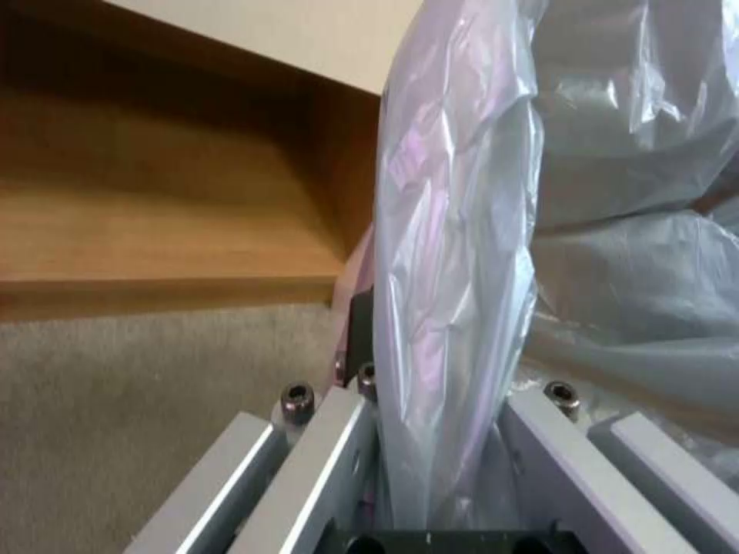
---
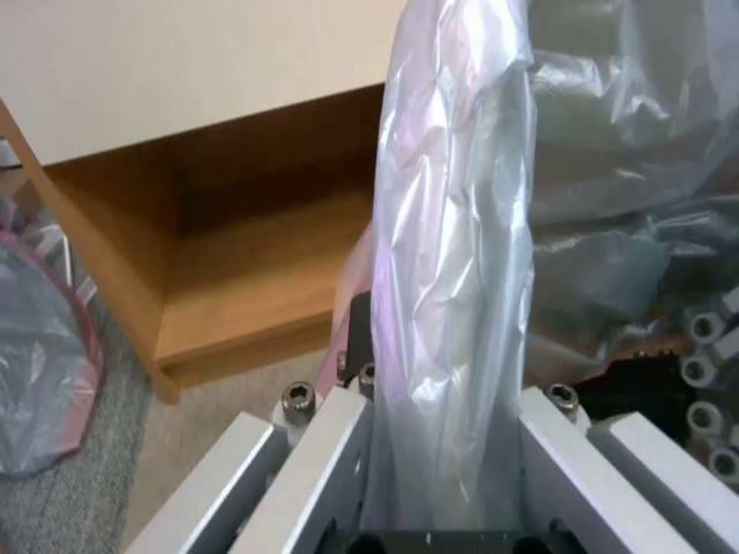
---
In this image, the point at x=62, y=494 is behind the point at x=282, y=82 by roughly 130 mm.
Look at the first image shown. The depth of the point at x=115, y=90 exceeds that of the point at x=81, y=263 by 120 mm.
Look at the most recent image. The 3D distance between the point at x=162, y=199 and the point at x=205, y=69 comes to 322 mm.
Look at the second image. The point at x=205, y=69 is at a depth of 313 mm.
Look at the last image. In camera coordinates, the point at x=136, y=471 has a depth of 471 mm.
